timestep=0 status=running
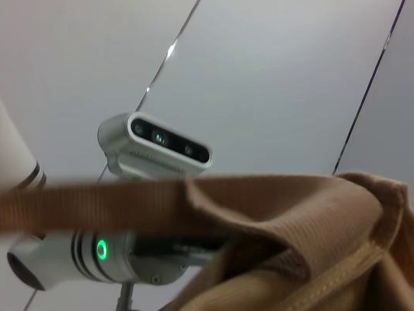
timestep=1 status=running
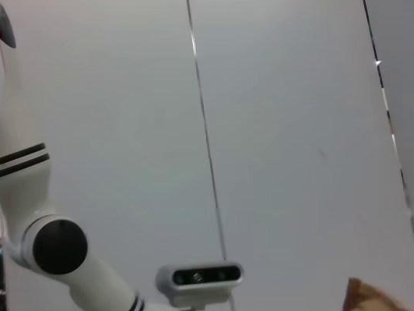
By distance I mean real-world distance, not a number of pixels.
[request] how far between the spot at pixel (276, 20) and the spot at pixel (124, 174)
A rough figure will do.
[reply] About 48 centimeters
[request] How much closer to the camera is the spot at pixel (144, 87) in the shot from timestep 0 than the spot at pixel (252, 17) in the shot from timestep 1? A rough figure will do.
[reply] 20 centimeters
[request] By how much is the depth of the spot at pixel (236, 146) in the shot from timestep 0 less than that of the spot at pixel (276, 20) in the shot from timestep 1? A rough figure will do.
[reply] 15 centimeters
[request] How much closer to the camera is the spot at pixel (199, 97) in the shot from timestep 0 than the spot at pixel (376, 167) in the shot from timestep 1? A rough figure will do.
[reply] 16 centimeters
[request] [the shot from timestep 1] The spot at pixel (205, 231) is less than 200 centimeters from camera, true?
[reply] Yes
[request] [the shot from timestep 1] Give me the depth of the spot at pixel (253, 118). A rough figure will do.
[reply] About 101 centimeters
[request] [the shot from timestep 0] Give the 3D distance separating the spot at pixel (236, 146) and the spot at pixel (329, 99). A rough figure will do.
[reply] About 24 centimeters
